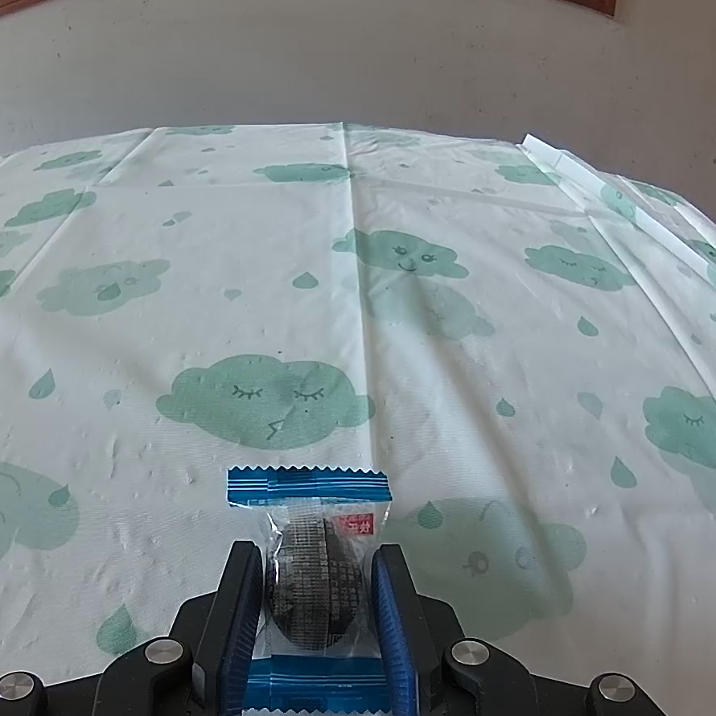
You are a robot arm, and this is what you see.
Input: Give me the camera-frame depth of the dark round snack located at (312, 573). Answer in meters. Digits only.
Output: 0.111
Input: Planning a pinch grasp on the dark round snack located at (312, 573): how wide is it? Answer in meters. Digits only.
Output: 0.024
